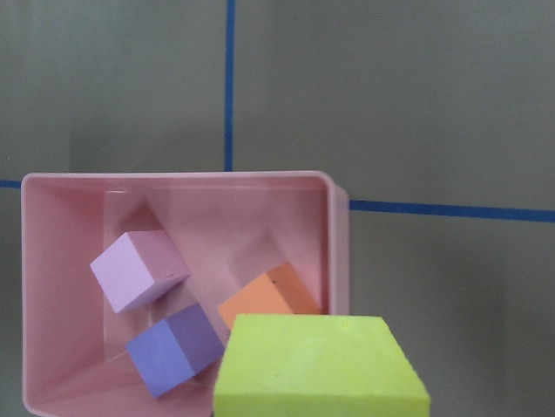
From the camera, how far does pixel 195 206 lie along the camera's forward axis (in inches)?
16.50

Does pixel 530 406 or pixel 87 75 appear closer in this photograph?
pixel 530 406

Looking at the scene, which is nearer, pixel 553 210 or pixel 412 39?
pixel 553 210

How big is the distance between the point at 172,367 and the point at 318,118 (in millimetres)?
270

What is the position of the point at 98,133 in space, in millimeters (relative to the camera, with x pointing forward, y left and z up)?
(468, 208, 88)

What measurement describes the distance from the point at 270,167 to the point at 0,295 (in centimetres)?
40.0

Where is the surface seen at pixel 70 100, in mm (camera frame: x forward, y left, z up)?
(482, 249, 129)

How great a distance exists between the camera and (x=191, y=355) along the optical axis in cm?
37.4

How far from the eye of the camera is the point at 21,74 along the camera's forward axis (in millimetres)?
508

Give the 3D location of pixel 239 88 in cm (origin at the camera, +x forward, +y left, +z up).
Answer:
(41.1, 3.9, 12.3)

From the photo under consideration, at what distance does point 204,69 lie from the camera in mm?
424

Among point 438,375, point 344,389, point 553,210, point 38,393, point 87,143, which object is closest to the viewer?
point 344,389

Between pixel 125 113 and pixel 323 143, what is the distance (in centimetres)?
23.4

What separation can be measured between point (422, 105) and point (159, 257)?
286 mm

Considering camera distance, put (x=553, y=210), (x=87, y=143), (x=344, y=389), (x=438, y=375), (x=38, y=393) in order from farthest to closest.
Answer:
(x=87, y=143) > (x=38, y=393) > (x=438, y=375) > (x=553, y=210) > (x=344, y=389)

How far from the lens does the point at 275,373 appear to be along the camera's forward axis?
10.7cm

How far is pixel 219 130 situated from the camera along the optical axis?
1.374ft

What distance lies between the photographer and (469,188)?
34.0 cm

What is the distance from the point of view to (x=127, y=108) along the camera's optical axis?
455 mm

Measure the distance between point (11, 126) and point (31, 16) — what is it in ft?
0.46

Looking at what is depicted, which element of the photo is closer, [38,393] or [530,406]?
[530,406]

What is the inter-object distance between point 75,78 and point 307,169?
30.9 centimetres

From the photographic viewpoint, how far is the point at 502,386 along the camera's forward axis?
331 millimetres
